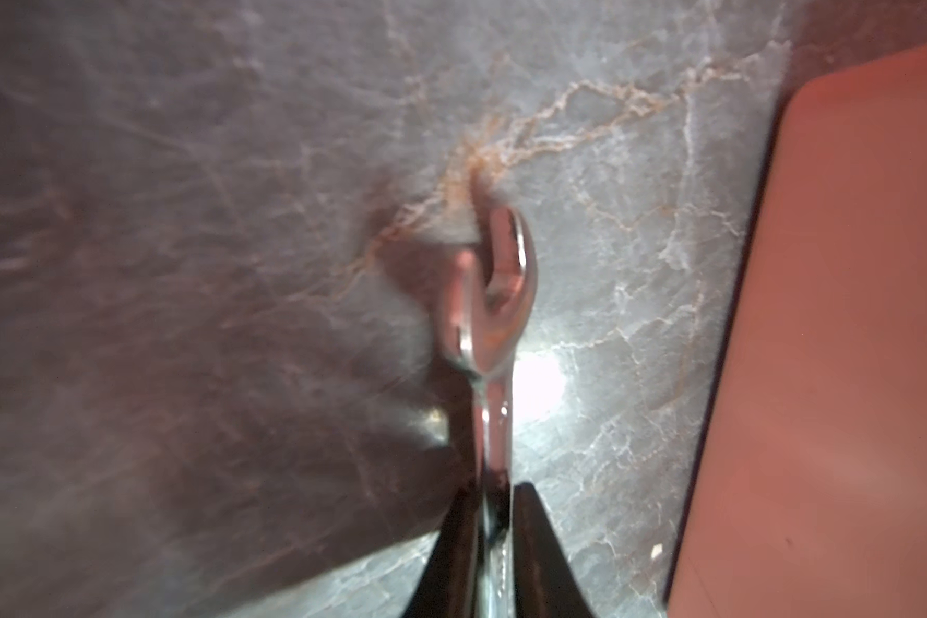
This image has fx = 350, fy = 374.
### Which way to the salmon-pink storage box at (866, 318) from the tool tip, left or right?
Right

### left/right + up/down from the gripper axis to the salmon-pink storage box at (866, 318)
3.3 inches right, then 1.9 inches up

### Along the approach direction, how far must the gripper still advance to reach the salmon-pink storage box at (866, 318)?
0.3 inches

